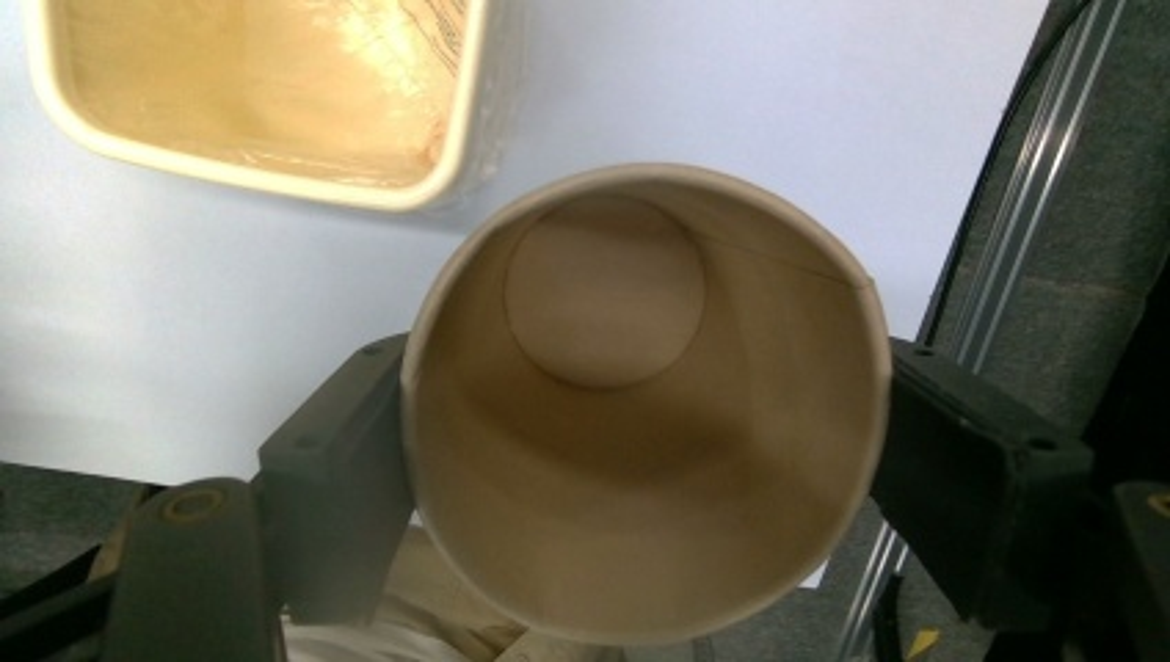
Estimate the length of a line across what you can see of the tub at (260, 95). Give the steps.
Physical span ≈ 15.2 cm
Edge pixels: (45, 106), (470, 106)
Span in pixels = 470 − 45 = 425 px
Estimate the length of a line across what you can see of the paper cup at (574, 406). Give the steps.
Physical span ≈ 6.2 cm
Edge pixels: (403, 415), (888, 392)
Span in pixels = √((888 − 403)² + (415 − 392)²) = 486 px
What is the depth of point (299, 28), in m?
0.33
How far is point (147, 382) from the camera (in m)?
0.40
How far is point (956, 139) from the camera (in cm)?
37.5
